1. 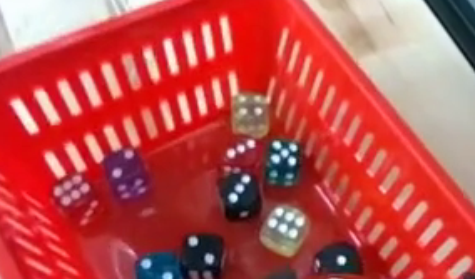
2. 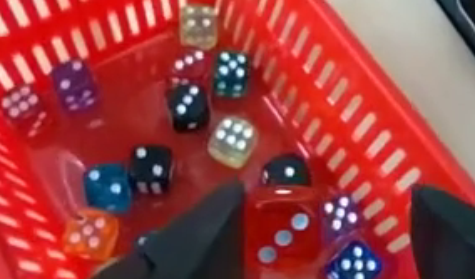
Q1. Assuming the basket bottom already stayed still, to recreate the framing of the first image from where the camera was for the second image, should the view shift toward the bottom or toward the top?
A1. toward the top

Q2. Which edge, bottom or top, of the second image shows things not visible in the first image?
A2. bottom

